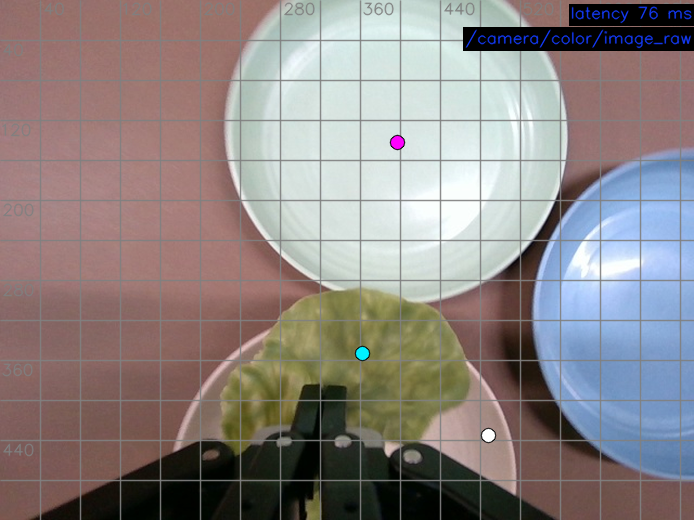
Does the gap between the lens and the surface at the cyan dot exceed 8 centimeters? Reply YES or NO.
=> YES
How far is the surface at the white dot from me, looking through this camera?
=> Roughly 24.7 centimeters.
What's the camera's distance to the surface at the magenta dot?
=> About 26.0 centimeters.
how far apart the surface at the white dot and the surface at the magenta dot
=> ~18.4 centimeters
